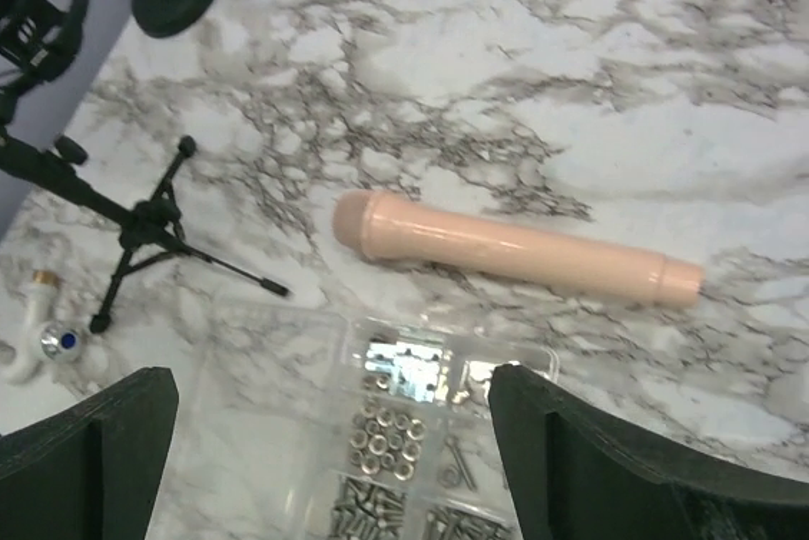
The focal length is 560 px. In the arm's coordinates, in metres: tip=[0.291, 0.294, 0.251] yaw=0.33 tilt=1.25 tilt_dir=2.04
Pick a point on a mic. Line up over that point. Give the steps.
Mic: pixel (374, 224)
Where the gripper would land: (486, 454)
Gap right in the image ≈ -0.054 m
Gap up in the image ≈ 0.147 m
Image right, in the arm's axes = (cos(yaw), sin(yaw)) = (cos(0.33), sin(0.33)) = (0.946, 0.324)
Image up, in the arm's axes = (-sin(yaw), cos(yaw)) = (-0.324, 0.946)
Move = gap right × image right + gap up × image up = -0.054 × (0.946, 0.324) + 0.147 × (-0.324, 0.946) = (-0.099, 0.122) m
New position = tip + move = (0.291, 0.294) + (-0.099, 0.122) = (0.192, 0.416) m
Distance to move = √((-0.099)² + 0.122²) = 0.157 m
Lined up already (within 0.02 m)? 0.157 ≥ 0.02, so no
